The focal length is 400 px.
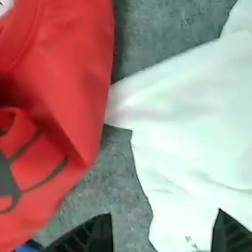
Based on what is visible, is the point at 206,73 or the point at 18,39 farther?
the point at 206,73

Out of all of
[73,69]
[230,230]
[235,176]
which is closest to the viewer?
[230,230]

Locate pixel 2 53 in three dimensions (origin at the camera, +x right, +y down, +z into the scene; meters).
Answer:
(-0.068, -0.040, 0.229)

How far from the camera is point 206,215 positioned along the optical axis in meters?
0.256

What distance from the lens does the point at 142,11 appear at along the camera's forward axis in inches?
10.36

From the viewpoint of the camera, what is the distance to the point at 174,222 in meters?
0.258

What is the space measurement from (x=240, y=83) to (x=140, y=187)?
0.091 m

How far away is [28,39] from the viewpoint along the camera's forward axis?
0.230m

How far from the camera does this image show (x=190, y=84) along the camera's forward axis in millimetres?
258

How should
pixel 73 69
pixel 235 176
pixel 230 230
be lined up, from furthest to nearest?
pixel 235 176, pixel 73 69, pixel 230 230

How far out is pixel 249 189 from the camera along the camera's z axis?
25.3 centimetres

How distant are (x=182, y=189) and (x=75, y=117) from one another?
0.088m

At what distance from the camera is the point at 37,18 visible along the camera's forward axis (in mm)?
227

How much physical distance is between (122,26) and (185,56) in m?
0.045

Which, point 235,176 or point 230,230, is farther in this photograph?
point 235,176

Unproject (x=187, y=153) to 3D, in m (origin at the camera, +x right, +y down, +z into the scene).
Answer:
(0.040, 0.018, 0.258)

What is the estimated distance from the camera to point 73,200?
267mm

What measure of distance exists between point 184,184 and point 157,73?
0.241 ft

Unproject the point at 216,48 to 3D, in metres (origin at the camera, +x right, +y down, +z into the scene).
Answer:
(0.057, -0.049, 0.256)

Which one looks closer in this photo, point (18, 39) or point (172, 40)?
point (18, 39)

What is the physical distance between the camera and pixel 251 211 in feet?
0.828

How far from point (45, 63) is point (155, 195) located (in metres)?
0.107

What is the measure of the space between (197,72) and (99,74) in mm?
68
